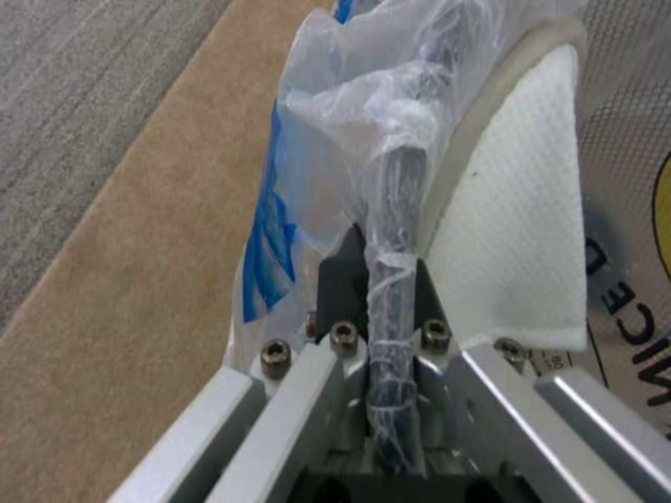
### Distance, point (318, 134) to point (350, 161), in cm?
1.4cm.

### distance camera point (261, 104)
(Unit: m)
0.558m.

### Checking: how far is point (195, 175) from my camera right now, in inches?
19.0in.

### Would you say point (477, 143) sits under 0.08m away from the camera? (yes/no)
No.

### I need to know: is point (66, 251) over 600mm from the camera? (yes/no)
No.

